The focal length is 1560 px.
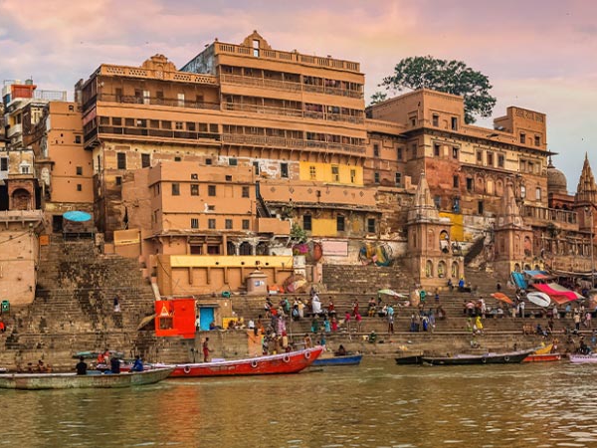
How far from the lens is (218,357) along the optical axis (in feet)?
166

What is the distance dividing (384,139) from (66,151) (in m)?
16.4

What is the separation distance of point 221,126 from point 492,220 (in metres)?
14.9

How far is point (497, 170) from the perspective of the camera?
7819 cm

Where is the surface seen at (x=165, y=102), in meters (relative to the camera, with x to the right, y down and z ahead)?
(-5.78, -5.35, 68.61)

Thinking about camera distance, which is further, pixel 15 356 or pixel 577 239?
pixel 577 239

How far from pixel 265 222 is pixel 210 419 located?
33263 millimetres

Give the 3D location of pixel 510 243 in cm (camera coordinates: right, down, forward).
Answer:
(927, 86, 7151)

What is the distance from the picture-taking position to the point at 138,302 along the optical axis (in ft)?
185

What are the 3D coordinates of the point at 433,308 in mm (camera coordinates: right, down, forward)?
(5072, 3210, 61247)

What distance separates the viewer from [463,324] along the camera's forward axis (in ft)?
197

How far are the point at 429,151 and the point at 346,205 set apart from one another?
7.03 metres

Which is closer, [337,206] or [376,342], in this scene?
[376,342]

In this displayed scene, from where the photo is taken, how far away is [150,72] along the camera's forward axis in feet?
224

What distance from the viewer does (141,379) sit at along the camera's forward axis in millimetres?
42073

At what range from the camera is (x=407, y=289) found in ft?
215

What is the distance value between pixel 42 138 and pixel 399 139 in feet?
58.7

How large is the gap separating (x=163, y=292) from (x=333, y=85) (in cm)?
1700

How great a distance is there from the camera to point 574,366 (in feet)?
176

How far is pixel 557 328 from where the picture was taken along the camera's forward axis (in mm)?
61390

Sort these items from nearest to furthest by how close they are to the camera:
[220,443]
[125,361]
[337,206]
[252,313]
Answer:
[220,443]
[125,361]
[252,313]
[337,206]

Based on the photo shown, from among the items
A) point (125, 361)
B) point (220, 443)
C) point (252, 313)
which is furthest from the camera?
point (252, 313)

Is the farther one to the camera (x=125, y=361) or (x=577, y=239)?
(x=577, y=239)
